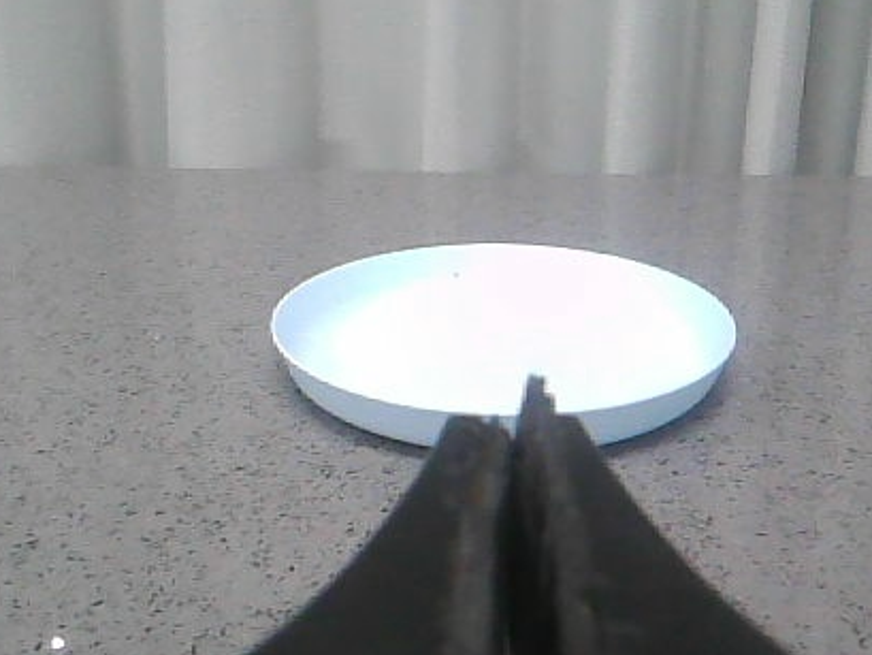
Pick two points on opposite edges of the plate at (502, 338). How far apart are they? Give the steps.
Actual size ~ 17.7 cm
Edge pixels: (276, 347), (736, 342)
Apparent size = sqrt((736 - 276)**2 + (347 - 342)**2) = 460 px
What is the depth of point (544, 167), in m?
0.786
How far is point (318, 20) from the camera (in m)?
0.745
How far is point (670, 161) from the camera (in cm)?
78.1
